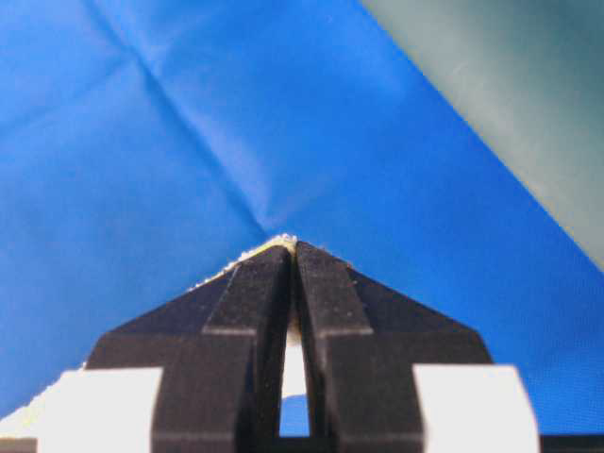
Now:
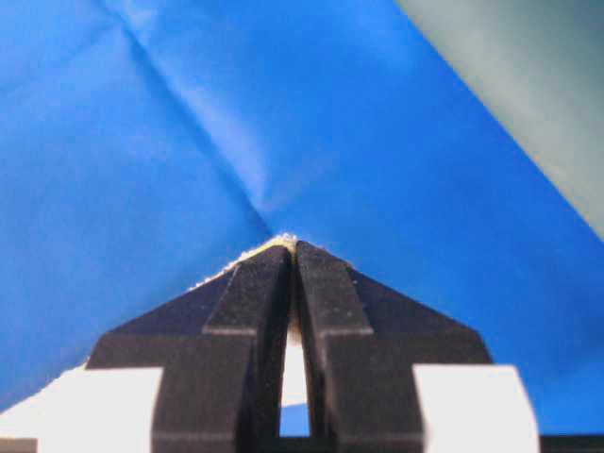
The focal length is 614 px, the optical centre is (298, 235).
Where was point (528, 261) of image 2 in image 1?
[513, 270]
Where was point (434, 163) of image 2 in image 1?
[425, 181]
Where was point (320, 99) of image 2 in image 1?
[319, 124]
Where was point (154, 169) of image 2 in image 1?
[166, 189]
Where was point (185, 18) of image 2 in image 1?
[194, 52]
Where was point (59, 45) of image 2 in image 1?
[78, 78]
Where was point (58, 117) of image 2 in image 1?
[77, 143]
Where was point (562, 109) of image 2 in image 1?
[541, 131]
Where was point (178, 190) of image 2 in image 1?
[188, 208]
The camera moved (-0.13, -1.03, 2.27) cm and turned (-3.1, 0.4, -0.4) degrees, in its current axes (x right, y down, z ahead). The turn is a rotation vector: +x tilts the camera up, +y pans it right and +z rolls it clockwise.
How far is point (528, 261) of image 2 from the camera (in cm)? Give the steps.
Same point in image 1: (513, 270)
Lens distortion: small
Corrected for the turn = (513, 270) rotated by (3.1, -0.4, 0.4) degrees = (508, 238)
Parallax in y = 238 - 261 = -23 px
Pixels from centre = 238 - 235 = 3 px
Depth = (focal length * move down - pixels from centre * move ahead) / parallax = (614 * (-1.03) - 3 * 2.27) / (-23) = (-632.42 - 6.81) / (-23) = -639.23 / (-23) = 27.8 cm
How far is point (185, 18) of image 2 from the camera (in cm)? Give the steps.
Same point in image 1: (194, 52)
Lens distortion: small
Corrected for the turn = (194, 52) rotated by (3.1, -0.4, 0.4) degrees = (189, 14)
Parallax in x = 189 - 185 = 4 px, too small to triangulate
Depth by eye: about 34.6 cm
